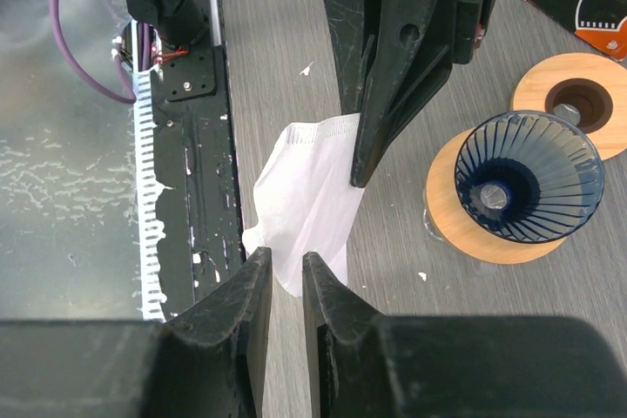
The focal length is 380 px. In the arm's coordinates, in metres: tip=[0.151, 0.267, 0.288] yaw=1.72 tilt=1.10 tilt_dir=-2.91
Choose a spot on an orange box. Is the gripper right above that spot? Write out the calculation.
Orange box: pixel (614, 23)
Where the gripper would land: (294, 264)
Error right in the picture: about 0.296 m
Error up in the picture: about 0.255 m
Picture right, in the arm's axes = (cos(yaw), sin(yaw)) = (cos(1.72), sin(1.72)) = (-0.149, 0.989)
Picture up, in the arm's axes = (-sin(yaw), cos(yaw)) = (-0.989, -0.149)
Move = error right * picture right + error up * picture up = 0.296 * (-0.149, 0.989) + 0.255 * (-0.989, -0.149) = (-0.296, 0.255) m
New position = tip + move = (0.151, 0.267) + (-0.296, 0.255) = (-0.145, 0.522) m
Distance to move = sqrt((-0.296)^2 + 0.255^2) = 0.391 m
Lined up (within 0.02 m)? 0.391 >= 0.02, so no
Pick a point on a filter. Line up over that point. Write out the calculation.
Filter: pixel (529, 178)
Where the gripper would land: (294, 264)
Error right in the picture: about 0.174 m
Error up in the picture: about 0.081 m
Picture right, in the arm's axes = (cos(yaw), sin(yaw)) = (cos(1.72), sin(1.72)) = (-0.149, 0.989)
Picture up, in the arm's axes = (-sin(yaw), cos(yaw)) = (-0.989, -0.149)
Move = error right * picture right + error up * picture up = 0.174 * (-0.149, 0.989) + 0.081 * (-0.989, -0.149) = (-0.106, 0.160) m
New position = tip + move = (0.151, 0.267) + (-0.106, 0.160) = (0.045, 0.427) m
Distance to move = sqrt((-0.106)^2 + 0.160^2) = 0.192 m
Lined up before the move (within 0.02 m)? 0.192 >= 0.02, so no
